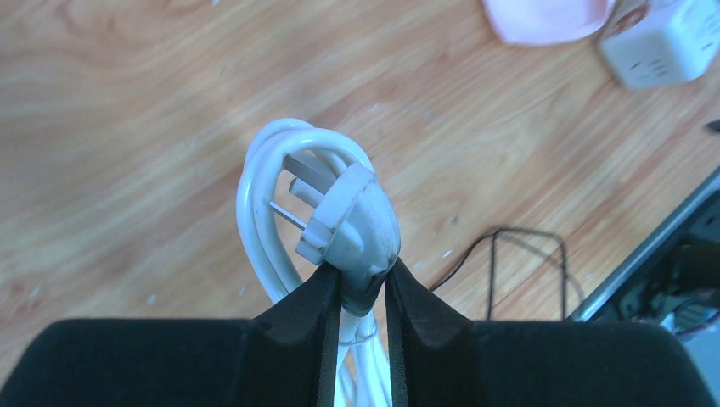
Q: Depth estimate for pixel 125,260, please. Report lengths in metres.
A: 0.193 metres
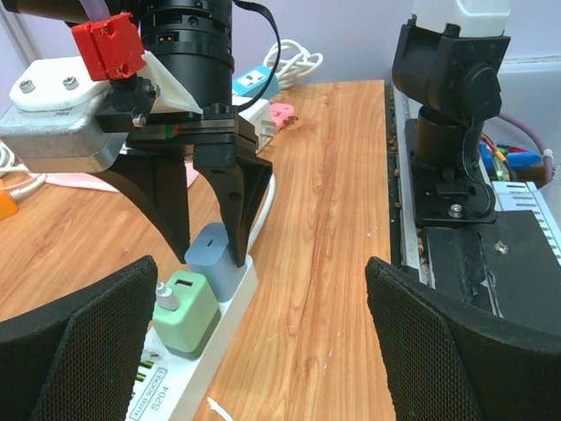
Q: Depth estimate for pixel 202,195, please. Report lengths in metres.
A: 0.442 metres
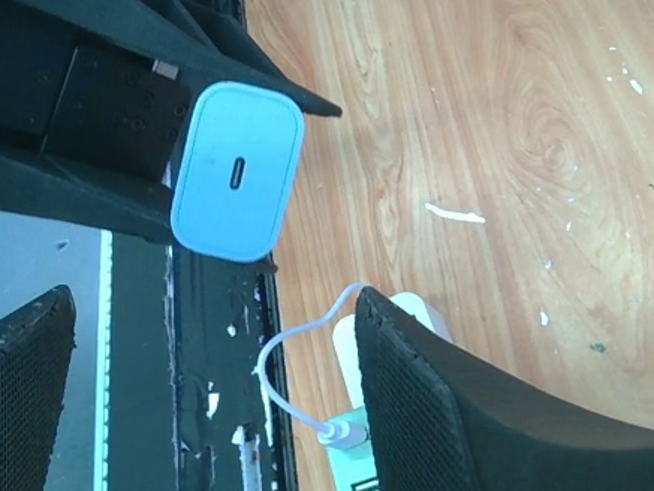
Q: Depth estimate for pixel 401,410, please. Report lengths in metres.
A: 0.108 metres
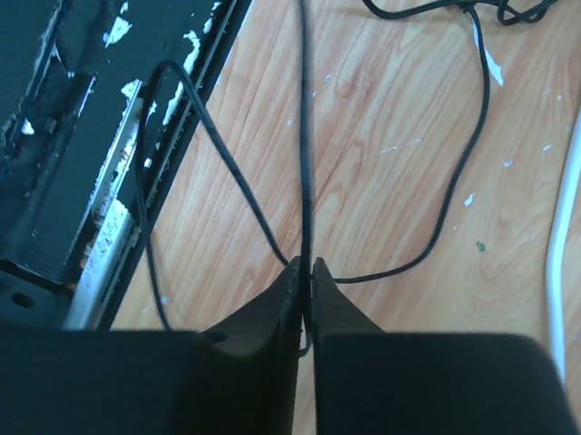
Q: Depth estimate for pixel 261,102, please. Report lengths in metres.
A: 0.188 metres
